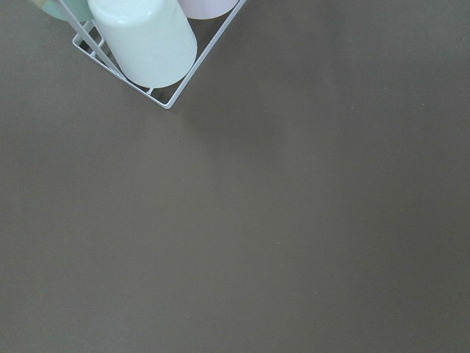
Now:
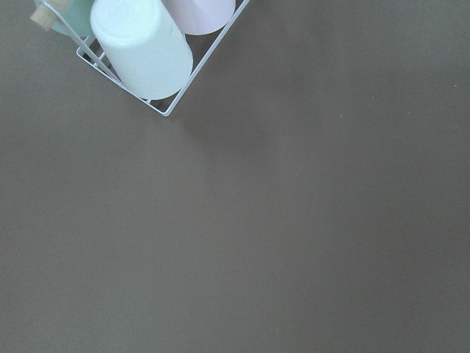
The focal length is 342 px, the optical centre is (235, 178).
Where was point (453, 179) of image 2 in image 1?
out of view
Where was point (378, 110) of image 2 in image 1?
[391, 102]
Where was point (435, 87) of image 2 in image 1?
[451, 77]
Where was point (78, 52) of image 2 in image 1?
[74, 41]
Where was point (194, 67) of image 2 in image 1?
[198, 54]
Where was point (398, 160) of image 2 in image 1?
[412, 154]
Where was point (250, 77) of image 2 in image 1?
[256, 67]
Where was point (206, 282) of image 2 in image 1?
[211, 284]
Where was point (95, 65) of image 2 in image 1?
[92, 55]
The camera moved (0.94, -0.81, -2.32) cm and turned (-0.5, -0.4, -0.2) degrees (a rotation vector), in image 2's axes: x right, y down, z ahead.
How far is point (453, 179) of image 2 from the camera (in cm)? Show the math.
Match in image 1: out of view, so can't triangulate
Depth ≈ 41.8 cm
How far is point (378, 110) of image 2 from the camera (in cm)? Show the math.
Match in image 1: (391, 102)
Lens distortion: small
With the camera's turn undone = (391, 102) rotated by (0.5, 0.4, 0.2) degrees = (394, 99)
Shift in x = 394 − 378 = 16 px
Pixels from centre = 394 − 235 = 159 px
Depth = (focal length × move right − pixels from centre × move ahead) ÷ shift = (342 × 0.94 − 159 × (-2.32)) ÷ 16 = (321.48 − (-368.88)) ÷ 16 = 690.36 ÷ 16 = 43.1 cm
